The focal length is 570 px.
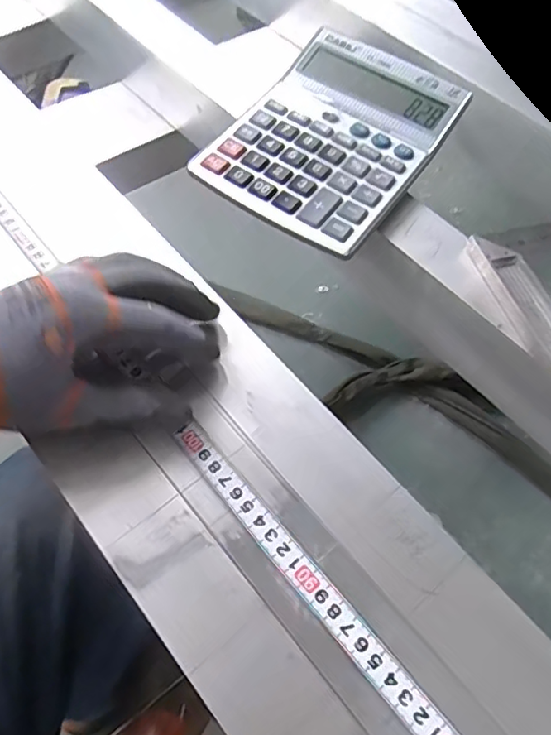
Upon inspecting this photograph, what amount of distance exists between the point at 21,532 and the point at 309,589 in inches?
9.60

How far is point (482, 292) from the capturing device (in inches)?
16.02

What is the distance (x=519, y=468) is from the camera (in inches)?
40.61

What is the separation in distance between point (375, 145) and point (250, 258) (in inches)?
29.86

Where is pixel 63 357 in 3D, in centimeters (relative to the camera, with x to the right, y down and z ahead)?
(-10.8, -0.5, 29.2)

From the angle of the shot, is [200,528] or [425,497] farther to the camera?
[425,497]

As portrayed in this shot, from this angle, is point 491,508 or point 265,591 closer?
point 265,591

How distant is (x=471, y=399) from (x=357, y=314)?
30.8 centimetres

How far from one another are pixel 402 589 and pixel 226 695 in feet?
0.34

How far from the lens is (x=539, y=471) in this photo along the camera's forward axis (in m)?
1.02

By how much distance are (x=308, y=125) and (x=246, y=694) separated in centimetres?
39.6

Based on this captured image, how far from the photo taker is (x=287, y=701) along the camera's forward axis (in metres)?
0.27

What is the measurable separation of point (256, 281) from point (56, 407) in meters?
0.95

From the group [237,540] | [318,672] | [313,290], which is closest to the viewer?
[318,672]

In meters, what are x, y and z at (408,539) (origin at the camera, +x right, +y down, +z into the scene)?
(0.073, 0.094, 0.316)

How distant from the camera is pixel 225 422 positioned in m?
0.34

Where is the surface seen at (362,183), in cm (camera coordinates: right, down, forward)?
(6.5, -13.8, 43.0)

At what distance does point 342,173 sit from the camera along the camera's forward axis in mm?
434

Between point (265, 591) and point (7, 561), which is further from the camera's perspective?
point (7, 561)

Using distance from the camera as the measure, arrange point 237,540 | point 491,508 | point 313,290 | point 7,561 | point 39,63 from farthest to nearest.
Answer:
point 313,290 → point 491,508 → point 39,63 → point 7,561 → point 237,540

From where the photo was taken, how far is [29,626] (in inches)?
16.38

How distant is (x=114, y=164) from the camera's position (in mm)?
575

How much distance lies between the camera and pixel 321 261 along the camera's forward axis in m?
1.22
